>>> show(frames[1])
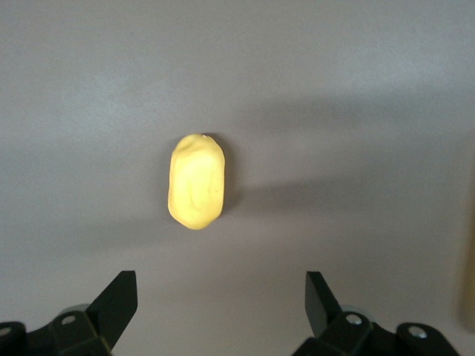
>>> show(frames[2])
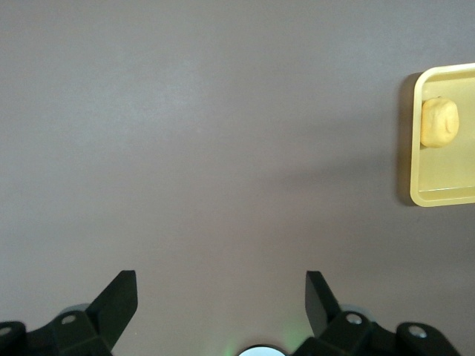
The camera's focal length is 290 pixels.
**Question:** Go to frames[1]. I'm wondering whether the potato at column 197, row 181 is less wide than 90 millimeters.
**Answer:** yes

